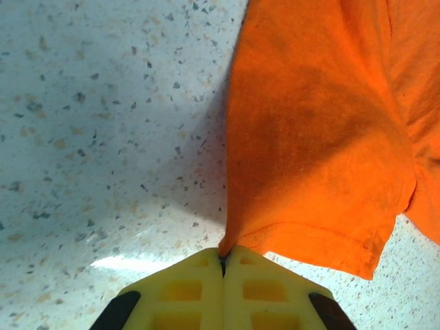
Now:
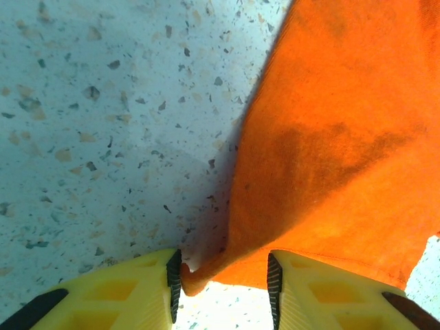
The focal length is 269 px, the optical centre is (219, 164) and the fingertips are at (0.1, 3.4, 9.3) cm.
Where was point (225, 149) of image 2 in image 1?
[188, 138]
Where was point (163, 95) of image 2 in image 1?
[133, 98]
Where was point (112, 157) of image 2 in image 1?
[97, 146]
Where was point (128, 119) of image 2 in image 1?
[108, 116]
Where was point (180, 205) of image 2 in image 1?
[154, 185]
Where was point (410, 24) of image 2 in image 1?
[339, 35]
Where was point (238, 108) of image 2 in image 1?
[196, 106]
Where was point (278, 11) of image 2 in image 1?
[219, 31]
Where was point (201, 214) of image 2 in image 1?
[173, 192]
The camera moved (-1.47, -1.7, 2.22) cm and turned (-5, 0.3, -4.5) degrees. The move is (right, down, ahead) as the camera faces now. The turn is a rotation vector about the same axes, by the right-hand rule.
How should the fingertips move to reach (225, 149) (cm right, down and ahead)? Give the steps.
Same point in image 1: (188, 138)
Lens distortion: small
Corrected for the turn = (188, 138) rotated by (5, -0.3, 4.5) degrees = (189, 112)
Parallax in y = 112 − 149 = -37 px
Pixels from centre = 112 − 164 = -52 px
Depth = (focal length × move down − pixels from centre × move ahead) / parallax = (269 × (-1.7) − (-52) × 2.22) / (-37) = (-457.3 − (-115.44)) / (-37) = -341.86 / (-37) = 9.2 cm
Right of the camera = (x − centre x) × depth / focal length = (225 − 219) × 9.2 / 269 = 0.2 cm
Down from the camera = (y − centre y) × depth / focal length = (149 − 164) × 9.2 / 269 = -0.5 cm
Offset = (right, down, depth) − fingertips = (0.2, -0.5, 9.2) − (0.1, 3.4, 9.3) = (0.1, -3.9, -0.1) cm
Between the fingers? no
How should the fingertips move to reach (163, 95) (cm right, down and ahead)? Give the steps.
Same point in image 1: (133, 98)
Lens distortion: small
Corrected for the turn = (133, 98) rotated by (5, -0.3, 4.5) degrees = (136, 66)
Parallax in y = 66 − 95 = -29 px
Pixels from centre = 66 − 164 = -98 px
Depth = (focal length × move down − pixels from centre × move ahead) / parallax = (269 × (-1.7) − (-98) × 2.22) / (-29) = (-457.3 − (-217.56)) / (-29) = -239.74 / (-29) = 8.3 cm
Right of the camera = (x − centre x) × depth / focal length = (163 − 219) × 8.3 / 269 = -1.7 cm
Down from the camera = (y − centre y) × depth / focal length = (95 − 164) × 8.3 / 269 = -2.1 cm
Offset = (right, down, depth) − fingertips = (-1.7, -2.1, 8.3) − (0.1, 3.4, 9.3) = (-1.8, -5.5, -1.0) cm
Between the fingers? no
